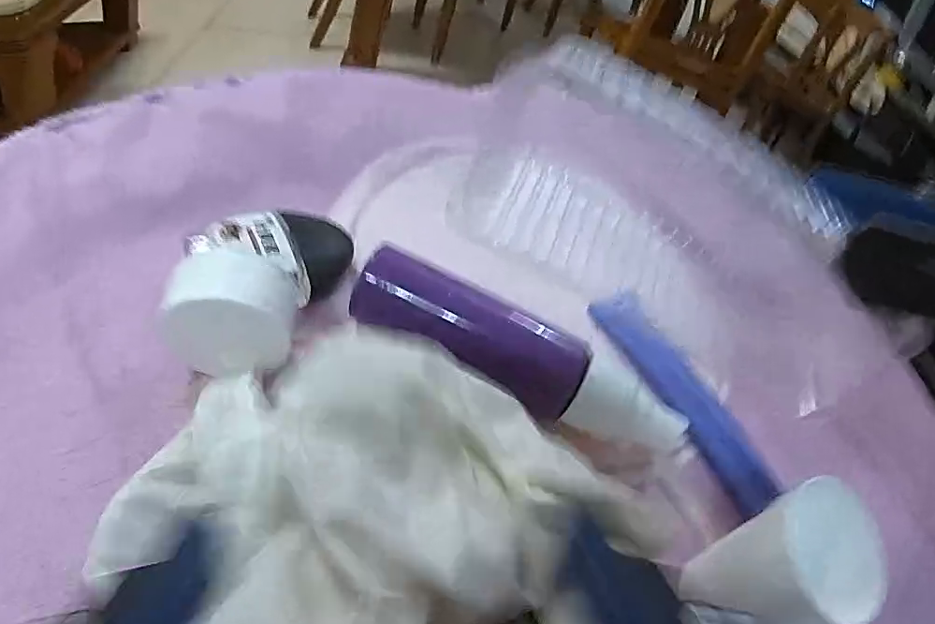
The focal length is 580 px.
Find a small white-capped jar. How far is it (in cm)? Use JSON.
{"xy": [253, 292], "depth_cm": 13.7}
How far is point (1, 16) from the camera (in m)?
0.941
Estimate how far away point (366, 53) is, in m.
1.702
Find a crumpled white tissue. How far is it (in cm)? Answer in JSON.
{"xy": [347, 546], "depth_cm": 9.5}
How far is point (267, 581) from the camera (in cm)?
9.0
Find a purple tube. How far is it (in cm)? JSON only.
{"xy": [478, 332], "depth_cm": 15.2}
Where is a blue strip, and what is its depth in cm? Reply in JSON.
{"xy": [684, 396], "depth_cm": 17.6}
